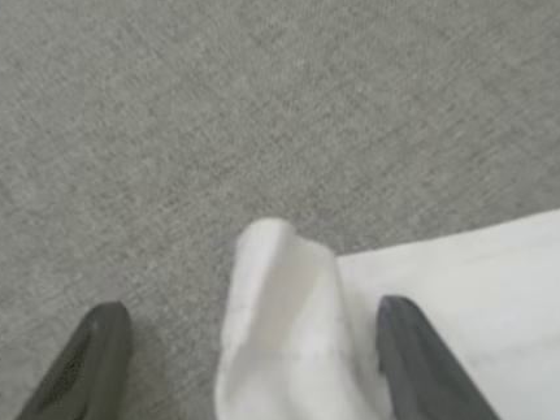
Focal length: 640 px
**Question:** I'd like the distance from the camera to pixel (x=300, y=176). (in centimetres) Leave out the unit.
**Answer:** 11.4

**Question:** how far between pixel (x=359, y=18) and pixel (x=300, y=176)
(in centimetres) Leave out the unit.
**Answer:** 3.7

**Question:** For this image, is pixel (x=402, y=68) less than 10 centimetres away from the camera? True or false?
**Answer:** False.

